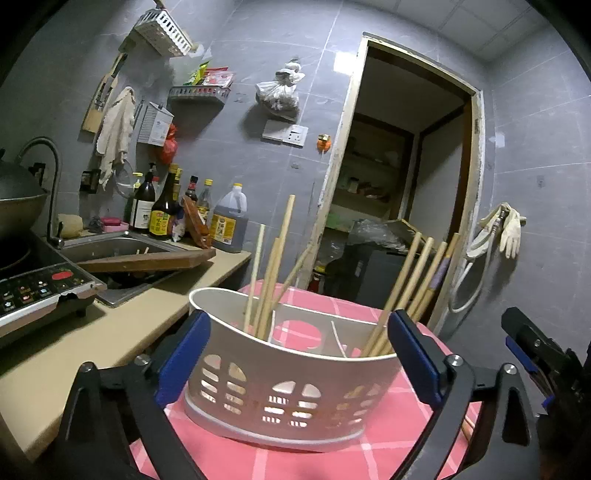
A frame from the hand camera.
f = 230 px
Comparing how far the white plastic utensil holder seen at (288, 391) and the sink seen at (110, 247) are from the camera, the farther is the sink.
The Euclidean distance from the sink seen at (110, 247) to pixel (112, 334) measures 492 millimetres.
The distance of the white plastic utensil holder seen at (288, 391) from the pink checked tablecloth seen at (406, 424) is about 194 millimetres.
By my estimate, the pink checked tablecloth seen at (406, 424) is 194 millimetres from the camera.
